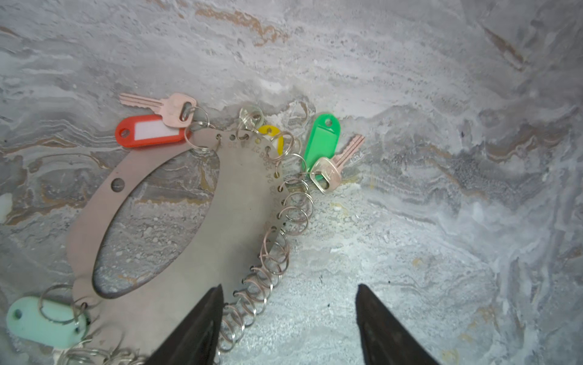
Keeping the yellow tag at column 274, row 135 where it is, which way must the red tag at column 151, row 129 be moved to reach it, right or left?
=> right
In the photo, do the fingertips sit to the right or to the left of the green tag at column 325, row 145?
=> left
